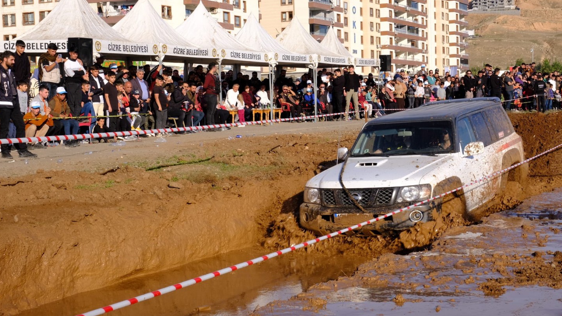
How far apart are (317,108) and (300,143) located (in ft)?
33.2

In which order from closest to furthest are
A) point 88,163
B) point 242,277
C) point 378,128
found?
1. point 242,277
2. point 378,128
3. point 88,163

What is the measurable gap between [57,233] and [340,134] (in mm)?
13083

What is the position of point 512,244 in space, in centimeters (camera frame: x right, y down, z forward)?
(296, 110, 866)

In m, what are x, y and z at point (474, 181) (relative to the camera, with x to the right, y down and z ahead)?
(2.90, 0.36, 10.15)

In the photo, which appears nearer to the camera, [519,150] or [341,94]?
[519,150]

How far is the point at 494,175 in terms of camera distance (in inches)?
430

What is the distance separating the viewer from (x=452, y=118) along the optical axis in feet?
33.9

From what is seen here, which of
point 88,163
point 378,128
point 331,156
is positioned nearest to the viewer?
point 378,128

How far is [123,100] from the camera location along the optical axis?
18273 mm

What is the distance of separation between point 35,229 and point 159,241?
1.77 meters

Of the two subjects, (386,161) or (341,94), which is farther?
(341,94)

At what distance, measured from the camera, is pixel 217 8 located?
78.3 metres

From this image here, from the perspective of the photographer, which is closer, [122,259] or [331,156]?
[122,259]

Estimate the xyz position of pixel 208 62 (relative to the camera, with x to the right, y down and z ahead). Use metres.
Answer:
(-2.85, -3.75, 26.94)

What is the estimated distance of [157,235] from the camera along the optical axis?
32.3 feet

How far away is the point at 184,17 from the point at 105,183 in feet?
215

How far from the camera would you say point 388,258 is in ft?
27.3

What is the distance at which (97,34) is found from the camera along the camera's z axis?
19.9 meters

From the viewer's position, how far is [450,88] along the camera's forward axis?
31193mm

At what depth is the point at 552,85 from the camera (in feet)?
106

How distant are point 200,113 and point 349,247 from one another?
11973 mm

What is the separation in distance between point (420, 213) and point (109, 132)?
10580 mm
